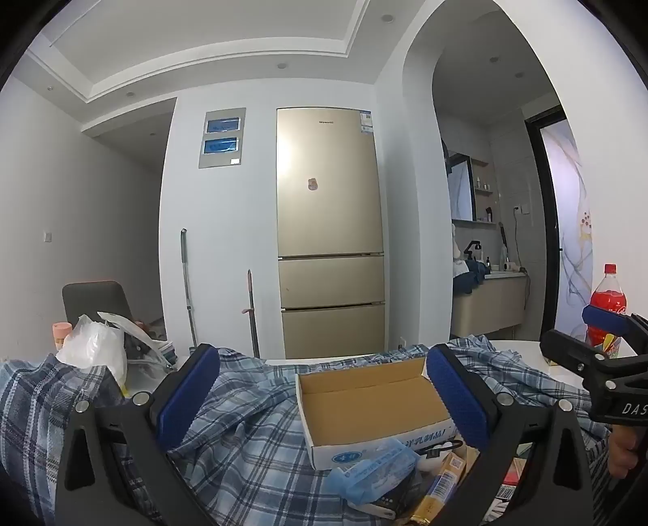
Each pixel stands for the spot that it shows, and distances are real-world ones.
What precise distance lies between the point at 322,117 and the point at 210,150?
36.12 inches

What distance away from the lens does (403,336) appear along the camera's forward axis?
157.6 cm

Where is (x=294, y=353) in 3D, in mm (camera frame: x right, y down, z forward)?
(-148, 399, 1195)

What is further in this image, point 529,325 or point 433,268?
point 529,325

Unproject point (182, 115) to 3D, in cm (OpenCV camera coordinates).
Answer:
(-114.7, -128.3, 147.3)

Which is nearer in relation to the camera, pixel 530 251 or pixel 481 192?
pixel 530 251

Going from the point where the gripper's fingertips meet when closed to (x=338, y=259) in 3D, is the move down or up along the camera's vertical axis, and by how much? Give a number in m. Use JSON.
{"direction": "up", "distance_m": 0.098}

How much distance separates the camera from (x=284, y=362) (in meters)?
0.525

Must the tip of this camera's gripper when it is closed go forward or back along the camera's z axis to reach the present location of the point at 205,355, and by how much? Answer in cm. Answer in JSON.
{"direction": "back", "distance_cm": 4.2}

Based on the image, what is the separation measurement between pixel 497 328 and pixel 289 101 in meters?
2.313

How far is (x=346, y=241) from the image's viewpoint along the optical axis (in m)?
1.196

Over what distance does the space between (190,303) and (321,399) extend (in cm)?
154.4

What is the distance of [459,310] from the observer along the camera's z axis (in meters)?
1.436

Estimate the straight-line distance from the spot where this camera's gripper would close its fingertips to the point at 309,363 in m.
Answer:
0.415

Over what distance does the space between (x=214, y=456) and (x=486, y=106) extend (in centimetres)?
270.8

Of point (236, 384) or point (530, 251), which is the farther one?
point (530, 251)

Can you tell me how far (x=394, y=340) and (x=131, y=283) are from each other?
10.434 feet

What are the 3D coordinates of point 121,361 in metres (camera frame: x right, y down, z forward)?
(-0.308, 0.134, 0.268)

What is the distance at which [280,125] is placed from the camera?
1.113 meters

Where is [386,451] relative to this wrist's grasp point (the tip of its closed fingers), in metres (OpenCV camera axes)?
(0.058, 0.130, 0.051)

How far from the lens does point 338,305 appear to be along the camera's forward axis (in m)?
1.211

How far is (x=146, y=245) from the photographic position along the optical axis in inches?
115.36

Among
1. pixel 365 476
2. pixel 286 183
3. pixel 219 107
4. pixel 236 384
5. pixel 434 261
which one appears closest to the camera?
pixel 365 476

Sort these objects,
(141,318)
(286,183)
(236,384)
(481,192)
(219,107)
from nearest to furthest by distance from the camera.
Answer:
(236,384) → (286,183) → (219,107) → (481,192) → (141,318)

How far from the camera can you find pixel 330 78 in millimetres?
1614

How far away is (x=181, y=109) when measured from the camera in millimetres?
1466

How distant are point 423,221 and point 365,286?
0.526 metres
